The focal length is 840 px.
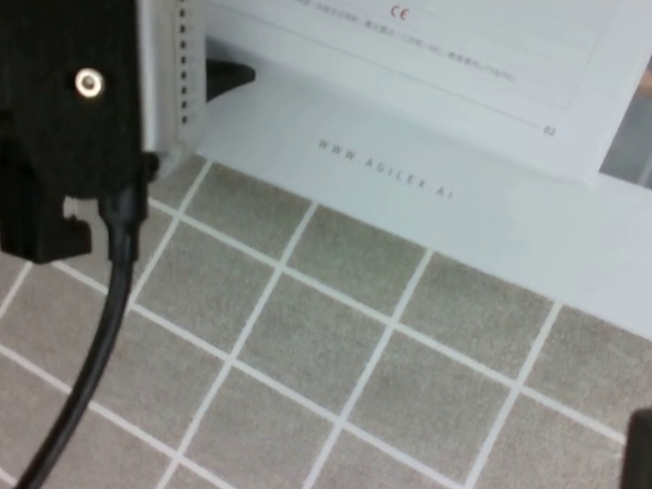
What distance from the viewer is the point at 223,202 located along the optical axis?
33.1 centimetres

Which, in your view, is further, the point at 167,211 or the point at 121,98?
the point at 167,211

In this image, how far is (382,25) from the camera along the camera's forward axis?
0.315 m

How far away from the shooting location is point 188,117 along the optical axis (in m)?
0.188

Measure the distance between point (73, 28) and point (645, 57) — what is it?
20.4 cm

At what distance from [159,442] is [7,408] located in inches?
2.56

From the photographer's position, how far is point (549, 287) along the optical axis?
0.928ft

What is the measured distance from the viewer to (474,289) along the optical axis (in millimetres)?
299

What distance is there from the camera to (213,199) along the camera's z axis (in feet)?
1.092

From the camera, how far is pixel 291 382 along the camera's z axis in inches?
12.07

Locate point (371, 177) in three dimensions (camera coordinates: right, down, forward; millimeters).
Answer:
(16, -24, 306)

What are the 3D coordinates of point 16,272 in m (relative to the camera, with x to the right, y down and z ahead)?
(-0.125, 0.011, 0.346)

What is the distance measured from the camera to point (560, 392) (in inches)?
11.12

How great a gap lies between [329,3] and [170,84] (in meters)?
0.159

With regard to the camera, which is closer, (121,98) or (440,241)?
(121,98)

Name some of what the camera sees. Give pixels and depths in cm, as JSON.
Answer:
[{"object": "white sheet", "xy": [464, 213], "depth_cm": 29.6}]

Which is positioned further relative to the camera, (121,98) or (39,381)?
(39,381)

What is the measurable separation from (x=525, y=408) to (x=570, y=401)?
15 mm
